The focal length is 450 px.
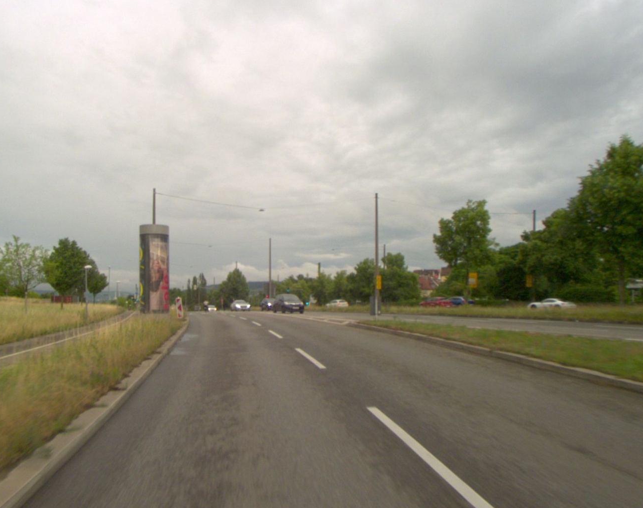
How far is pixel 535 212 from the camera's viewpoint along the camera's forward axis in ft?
190

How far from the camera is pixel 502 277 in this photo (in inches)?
2363

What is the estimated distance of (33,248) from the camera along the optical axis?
28068 mm

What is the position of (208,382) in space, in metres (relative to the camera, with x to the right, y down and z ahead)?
(-2.08, 2.34, 7.88)

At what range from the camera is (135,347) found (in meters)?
10.3

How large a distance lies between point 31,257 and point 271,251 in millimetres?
48786

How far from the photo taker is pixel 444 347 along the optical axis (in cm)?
1186

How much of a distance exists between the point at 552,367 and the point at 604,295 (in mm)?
48969

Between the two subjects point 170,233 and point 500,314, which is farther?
point 500,314

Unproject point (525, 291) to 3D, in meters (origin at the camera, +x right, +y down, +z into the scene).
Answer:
(23.08, 4.62, 57.81)

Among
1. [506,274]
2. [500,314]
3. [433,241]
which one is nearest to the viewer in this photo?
[500,314]

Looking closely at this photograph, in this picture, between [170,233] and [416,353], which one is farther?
[170,233]

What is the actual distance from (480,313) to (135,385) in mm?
29932

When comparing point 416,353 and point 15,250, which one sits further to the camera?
point 15,250

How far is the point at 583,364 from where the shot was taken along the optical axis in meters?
8.39

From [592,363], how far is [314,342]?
23.3 feet

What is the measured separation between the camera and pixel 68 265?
38.1 m

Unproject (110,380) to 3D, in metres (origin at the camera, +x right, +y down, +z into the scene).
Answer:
(-3.08, 1.83, 6.04)

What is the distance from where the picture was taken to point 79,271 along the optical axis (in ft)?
126

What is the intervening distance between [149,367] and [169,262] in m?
13.3

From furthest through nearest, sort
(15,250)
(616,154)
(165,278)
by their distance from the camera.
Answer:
(616,154)
(15,250)
(165,278)

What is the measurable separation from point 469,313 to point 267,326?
18.6 meters

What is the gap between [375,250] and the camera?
4744 cm
